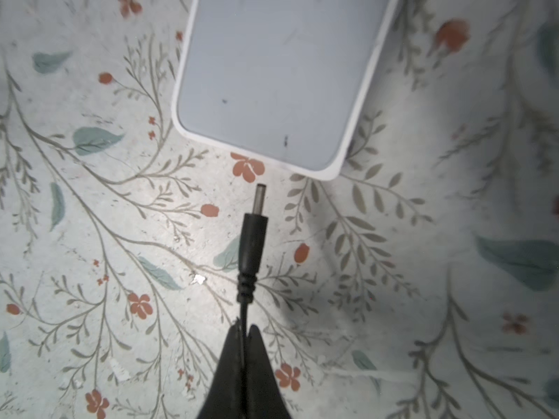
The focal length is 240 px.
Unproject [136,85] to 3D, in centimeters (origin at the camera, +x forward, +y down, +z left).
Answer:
(10.8, -5.8, 7.2)

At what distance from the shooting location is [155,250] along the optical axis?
4.69 inches

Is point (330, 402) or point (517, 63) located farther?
point (330, 402)

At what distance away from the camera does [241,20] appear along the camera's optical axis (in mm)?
83

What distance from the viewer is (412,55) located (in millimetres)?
103

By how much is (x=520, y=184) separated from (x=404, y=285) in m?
0.058

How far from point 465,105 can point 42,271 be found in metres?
0.230

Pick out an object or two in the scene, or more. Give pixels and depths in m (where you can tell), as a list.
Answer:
- flowered table [67, 217]: 0.119 m
- plug [251, 239]
- thin black cable [244, 313]
- switch [279, 76]: 0.086 m

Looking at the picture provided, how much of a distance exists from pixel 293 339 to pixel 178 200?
0.291 feet

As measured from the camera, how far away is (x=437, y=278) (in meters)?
0.116

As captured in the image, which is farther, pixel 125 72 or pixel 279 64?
pixel 125 72

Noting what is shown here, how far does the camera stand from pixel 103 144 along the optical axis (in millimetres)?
112

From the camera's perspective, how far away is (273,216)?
114 millimetres

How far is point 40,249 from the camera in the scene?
12.2 cm

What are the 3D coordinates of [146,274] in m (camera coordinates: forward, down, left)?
(0.121, 0.034, 0.074)

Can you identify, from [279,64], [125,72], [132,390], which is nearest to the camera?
[279,64]

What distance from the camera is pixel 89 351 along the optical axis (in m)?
0.130

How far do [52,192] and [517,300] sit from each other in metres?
0.232
